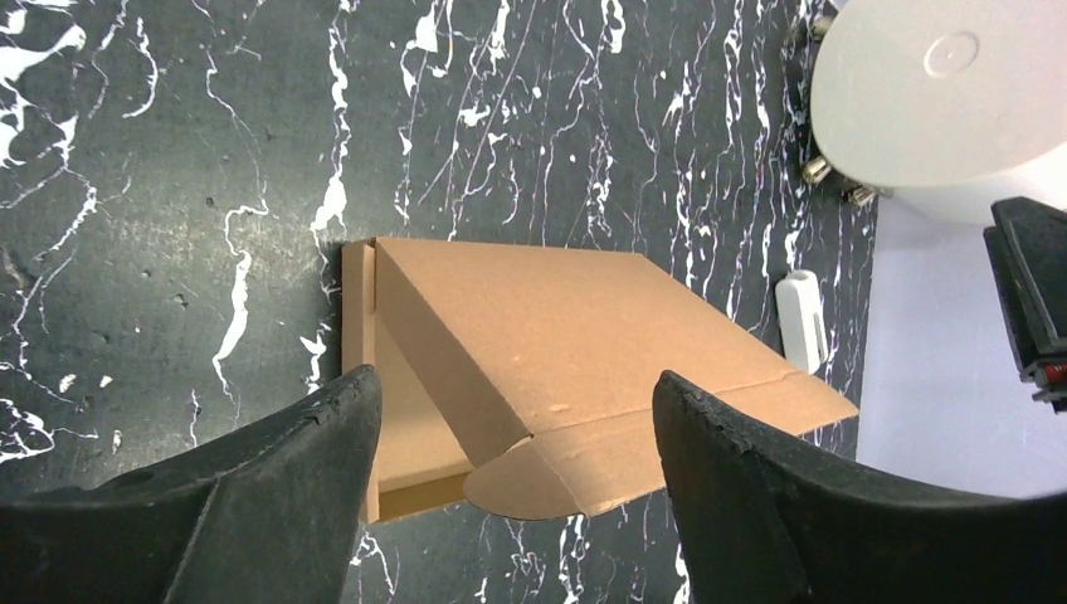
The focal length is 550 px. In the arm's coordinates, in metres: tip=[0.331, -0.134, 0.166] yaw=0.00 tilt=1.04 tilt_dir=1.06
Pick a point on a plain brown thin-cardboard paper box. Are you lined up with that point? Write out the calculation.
Plain brown thin-cardboard paper box: at (520, 339)
Where the gripper would land if lowered straight down: (317, 336)
Offset right in the picture ≈ 0.046 m
Offset up in the picture ≈ 0.003 m
Picture right, in the arm's axes = (cos(yaw), sin(yaw)) = (cos(0.00), sin(0.00)) = (1.000, 0.000)
Picture up, in the arm's axes = (-sin(yaw), cos(yaw)) = (0.000, 1.000)
Move = offset right × picture right + offset up × picture up = 0.046 × (1.000, 0.000) + 0.003 × (0.000, 1.000) = (0.046, 0.003) m
Target = tip + move = (0.331, -0.134) + (0.046, 0.003) = (0.377, -0.131) m
Distance to move = √(0.046² + 0.003²) = 0.046 m
Lined up (within 0.02 m)? 0.046 ≥ 0.02, so no
